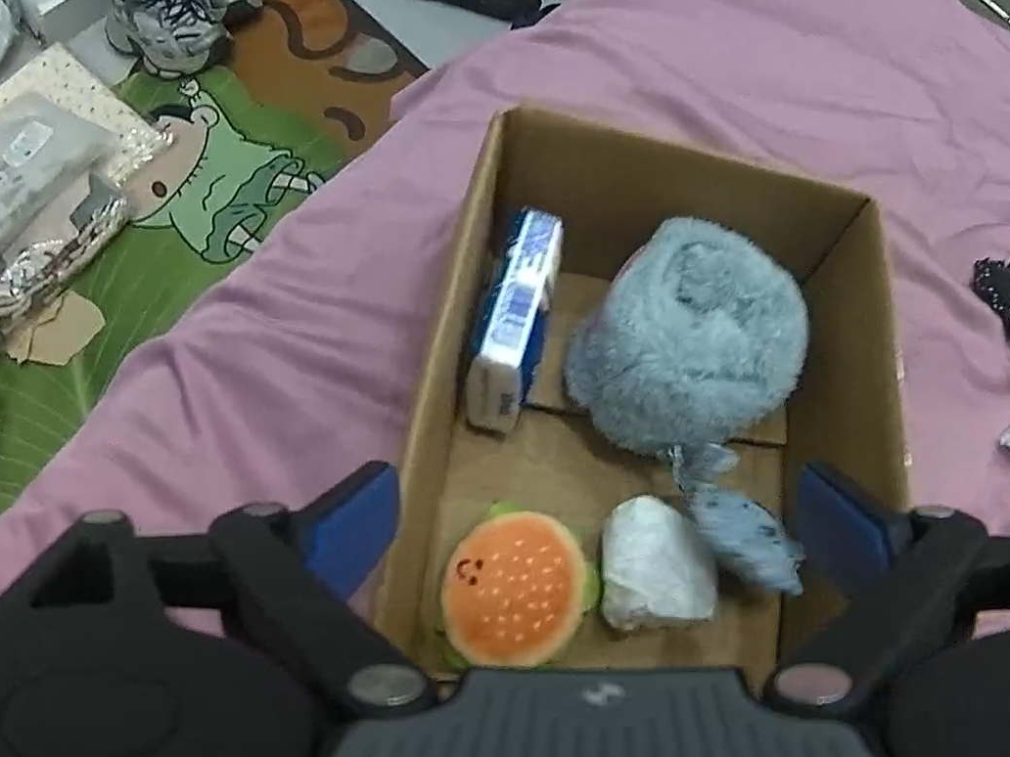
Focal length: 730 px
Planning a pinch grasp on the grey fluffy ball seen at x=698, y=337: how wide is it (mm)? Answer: About 74 millimetres across.
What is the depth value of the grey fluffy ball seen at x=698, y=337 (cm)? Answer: Depth: 25.7 centimetres.
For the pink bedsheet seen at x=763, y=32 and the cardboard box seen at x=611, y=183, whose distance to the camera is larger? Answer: The pink bedsheet is the farther one.
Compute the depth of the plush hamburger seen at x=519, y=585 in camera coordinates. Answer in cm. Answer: Somewhere near 23.4 centimetres.
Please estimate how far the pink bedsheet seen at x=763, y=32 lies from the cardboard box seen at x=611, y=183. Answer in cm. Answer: Around 24.6 centimetres, point to point.
